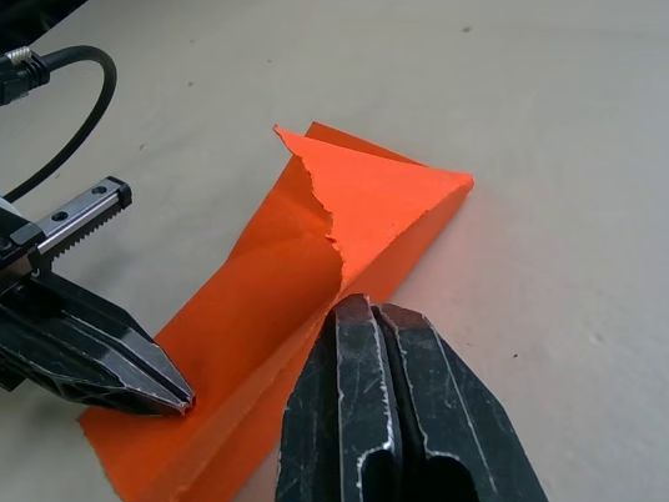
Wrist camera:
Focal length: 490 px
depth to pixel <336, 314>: 8.3 cm.
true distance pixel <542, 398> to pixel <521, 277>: 3.6 cm.
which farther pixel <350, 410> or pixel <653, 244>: Pixel <653, 244>.
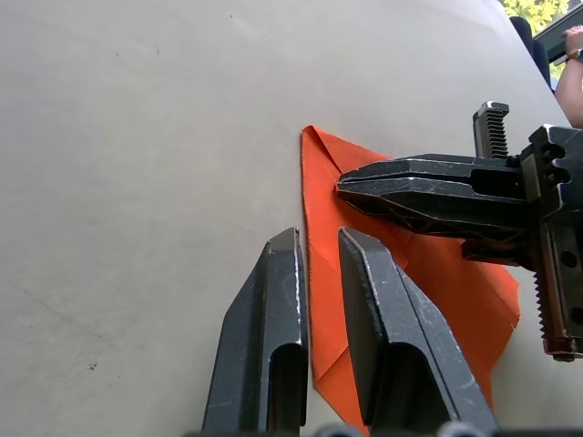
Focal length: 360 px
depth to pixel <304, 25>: 21.0 cm.
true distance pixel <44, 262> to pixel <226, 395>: 7.0 cm.
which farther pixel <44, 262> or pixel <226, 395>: Pixel <44, 262>.
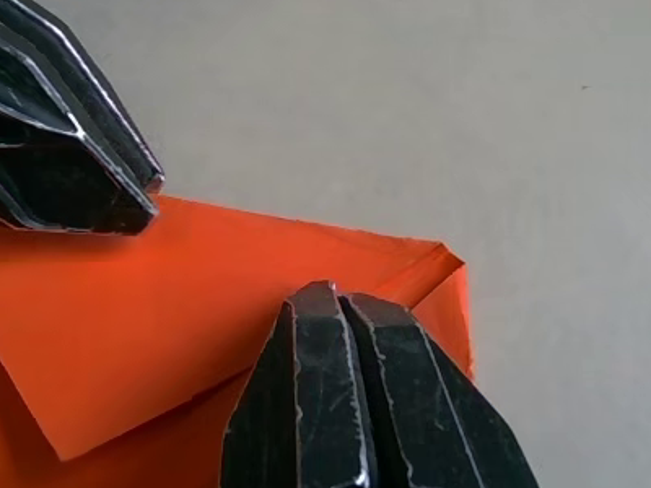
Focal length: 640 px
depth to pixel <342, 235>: 11.5 cm.
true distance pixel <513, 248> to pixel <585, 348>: 2.3 cm.
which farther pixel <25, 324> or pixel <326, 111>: Pixel <326, 111>.
